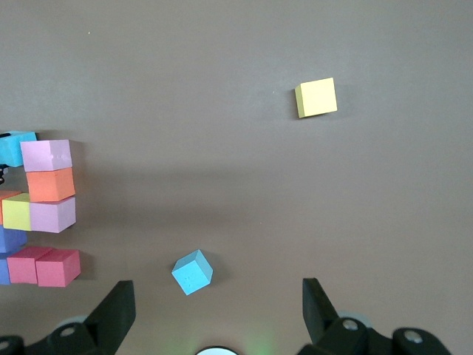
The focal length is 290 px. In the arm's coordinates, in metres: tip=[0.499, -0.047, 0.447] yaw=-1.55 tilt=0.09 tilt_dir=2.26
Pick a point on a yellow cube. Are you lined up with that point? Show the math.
Yellow cube: pixel (315, 99)
Spot straight below the gripper: (245, 170)
Gap right in the picture ≈ 0.128 m
Gap up in the picture ≈ 0.137 m
Picture right, in the arm's axes = (cos(yaw), sin(yaw)) = (cos(-1.55), sin(-1.55)) = (0.021, -1.000)
Picture up, in the arm's axes = (-sin(yaw), cos(yaw)) = (1.000, 0.021)
Move = gap right × picture right + gap up × picture up = 0.128 × (0.021, -1.000) + 0.137 × (1.000, 0.021) = (0.140, -0.125) m
Target = tip + move = (0.499, -0.047) + (0.140, -0.125) = (0.639, -0.172) m
Length of the move = √(0.140² + (-0.125)²) = 0.188 m
Lined up (within 0.02 m)? 0.188 ≥ 0.02, so no
